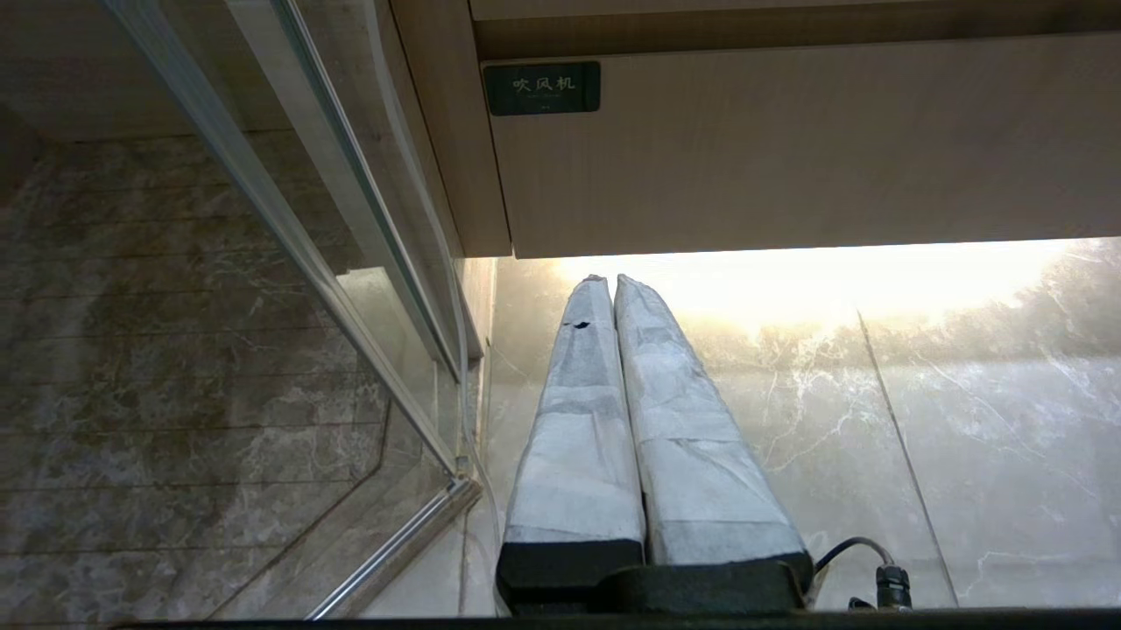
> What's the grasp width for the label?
4.2 cm
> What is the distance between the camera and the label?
46.1 cm
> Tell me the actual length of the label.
9.4 cm
